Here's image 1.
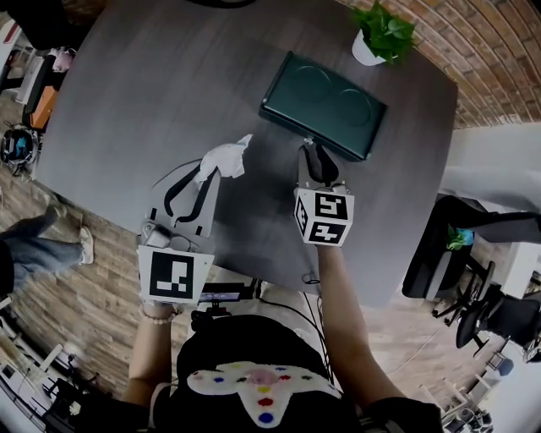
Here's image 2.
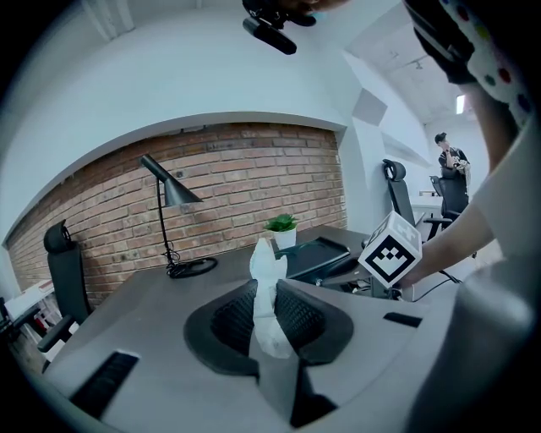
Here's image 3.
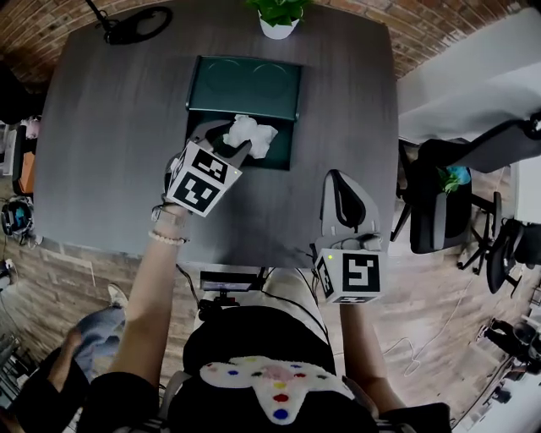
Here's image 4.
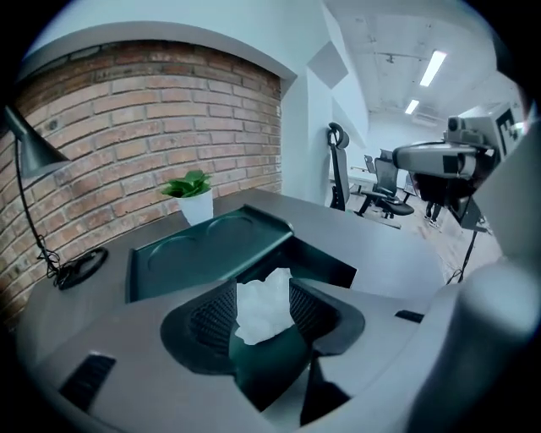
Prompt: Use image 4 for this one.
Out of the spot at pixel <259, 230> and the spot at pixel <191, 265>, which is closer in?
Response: spot at pixel <191, 265>

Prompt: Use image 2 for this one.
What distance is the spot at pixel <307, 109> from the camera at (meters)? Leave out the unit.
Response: 0.61

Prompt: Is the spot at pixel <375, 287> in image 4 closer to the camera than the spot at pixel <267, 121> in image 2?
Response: yes

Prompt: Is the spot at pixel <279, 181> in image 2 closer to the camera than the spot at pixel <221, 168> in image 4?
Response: no

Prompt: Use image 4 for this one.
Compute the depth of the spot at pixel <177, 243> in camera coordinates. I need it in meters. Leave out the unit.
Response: 0.18

